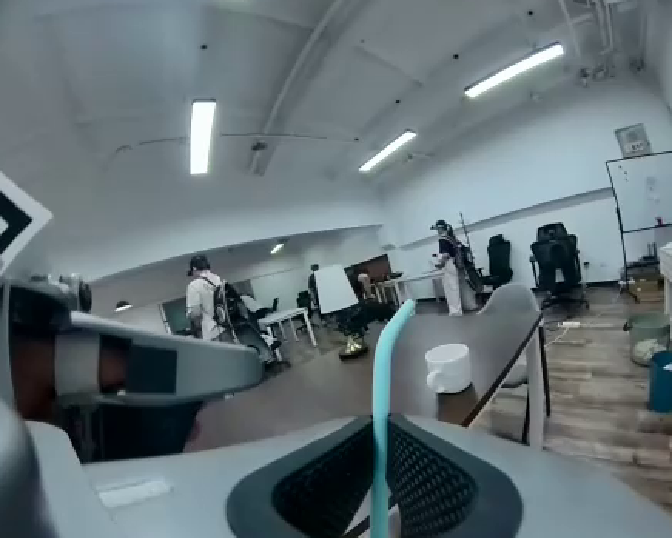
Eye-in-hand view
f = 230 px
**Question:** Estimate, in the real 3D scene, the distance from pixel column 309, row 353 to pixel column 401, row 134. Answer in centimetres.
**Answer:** 362.8 centimetres

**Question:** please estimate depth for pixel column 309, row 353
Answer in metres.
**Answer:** 3.761 metres

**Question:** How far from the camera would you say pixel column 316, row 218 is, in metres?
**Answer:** 4.855 metres

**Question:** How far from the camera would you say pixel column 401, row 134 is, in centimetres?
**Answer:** 301.8 centimetres

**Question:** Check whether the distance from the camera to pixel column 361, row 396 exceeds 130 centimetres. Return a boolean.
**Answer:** false

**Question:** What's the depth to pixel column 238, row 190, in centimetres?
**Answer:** 418.1 centimetres

